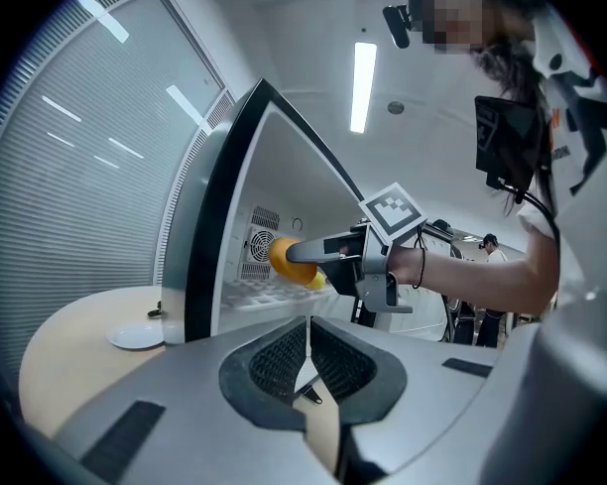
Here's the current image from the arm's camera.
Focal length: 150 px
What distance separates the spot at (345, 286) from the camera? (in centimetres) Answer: around 23.4 centimetres
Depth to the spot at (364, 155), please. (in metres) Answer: around 2.562 metres
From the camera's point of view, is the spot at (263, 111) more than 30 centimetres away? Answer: no
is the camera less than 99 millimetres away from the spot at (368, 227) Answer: no
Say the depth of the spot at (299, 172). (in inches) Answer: around 9.9 inches
